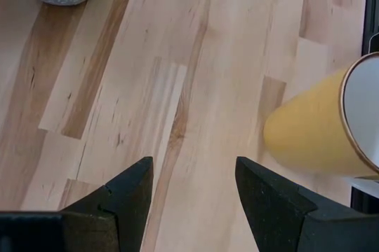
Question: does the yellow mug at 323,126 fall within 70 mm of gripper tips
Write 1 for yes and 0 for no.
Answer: 0

